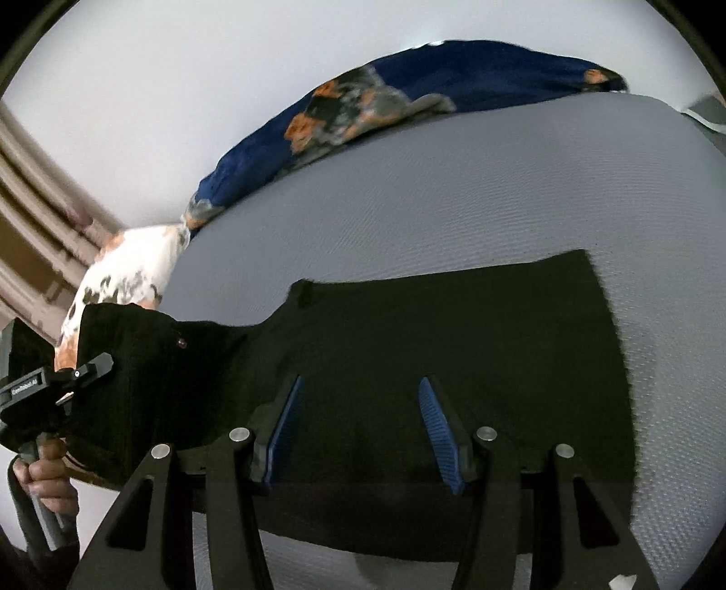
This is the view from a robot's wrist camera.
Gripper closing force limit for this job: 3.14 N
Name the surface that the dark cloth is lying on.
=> A grey mattress
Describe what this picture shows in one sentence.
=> A black cloth lies spread on a grey padded surface beneath black gripper jaws with blue pads, with a navy floral fabric along the far edge and a hand holding a black device at the left.
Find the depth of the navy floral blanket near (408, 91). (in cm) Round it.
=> 32
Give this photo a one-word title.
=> Laundry
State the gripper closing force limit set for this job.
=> 3.14 N
